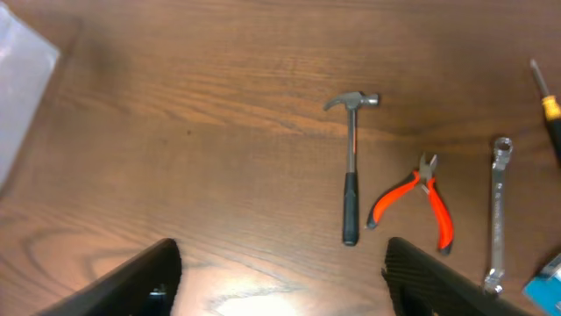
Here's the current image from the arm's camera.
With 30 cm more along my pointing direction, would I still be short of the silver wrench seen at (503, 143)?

No.

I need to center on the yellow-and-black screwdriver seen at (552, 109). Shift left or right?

right

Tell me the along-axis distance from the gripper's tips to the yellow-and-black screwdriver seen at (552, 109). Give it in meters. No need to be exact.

0.23

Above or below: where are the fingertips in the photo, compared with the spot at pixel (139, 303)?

Above.

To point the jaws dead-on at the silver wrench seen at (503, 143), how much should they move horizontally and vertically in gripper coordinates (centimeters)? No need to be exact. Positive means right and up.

[25, -4]

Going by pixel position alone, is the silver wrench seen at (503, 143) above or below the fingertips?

Above.

